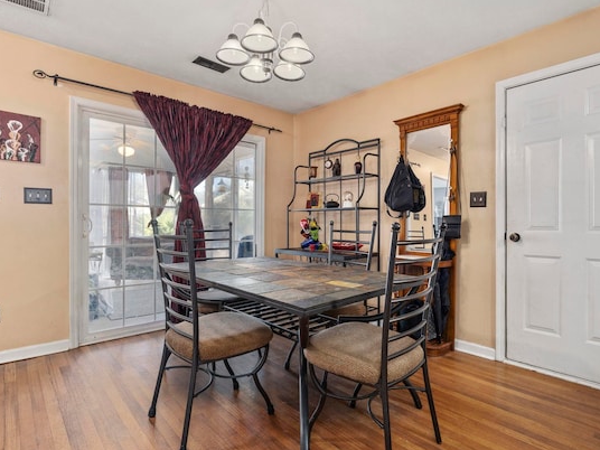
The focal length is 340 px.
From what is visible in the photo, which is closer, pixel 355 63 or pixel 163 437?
pixel 163 437

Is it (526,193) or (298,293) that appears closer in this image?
(298,293)

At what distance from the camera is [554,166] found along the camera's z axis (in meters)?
2.26

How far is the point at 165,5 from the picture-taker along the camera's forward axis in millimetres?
2254

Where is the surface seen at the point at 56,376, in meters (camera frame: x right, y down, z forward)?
(-1.65, 1.03, 2.37)

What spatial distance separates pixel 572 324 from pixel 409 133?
6.56 ft

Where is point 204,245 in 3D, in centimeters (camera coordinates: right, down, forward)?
(-97, 21, 349)

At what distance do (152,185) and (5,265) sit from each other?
4.19ft

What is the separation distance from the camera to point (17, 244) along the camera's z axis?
8.88 feet

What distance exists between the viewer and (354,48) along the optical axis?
2.70 m

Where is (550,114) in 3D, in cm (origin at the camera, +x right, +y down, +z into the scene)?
(177, -78, 228)

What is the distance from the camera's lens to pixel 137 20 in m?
2.45

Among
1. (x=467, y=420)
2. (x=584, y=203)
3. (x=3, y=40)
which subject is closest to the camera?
(x=467, y=420)

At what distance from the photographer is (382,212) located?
343 cm

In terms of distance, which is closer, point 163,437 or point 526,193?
point 163,437

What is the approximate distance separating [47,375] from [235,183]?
7.93 ft

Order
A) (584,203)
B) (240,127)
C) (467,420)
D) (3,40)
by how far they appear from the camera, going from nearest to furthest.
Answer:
(467,420)
(584,203)
(3,40)
(240,127)

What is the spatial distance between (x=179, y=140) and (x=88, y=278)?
150cm

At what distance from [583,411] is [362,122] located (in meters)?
2.96

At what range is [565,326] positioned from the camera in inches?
86.5

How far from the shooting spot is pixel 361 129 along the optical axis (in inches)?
142

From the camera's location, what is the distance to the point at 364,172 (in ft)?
11.4

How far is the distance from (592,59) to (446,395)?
2354 mm
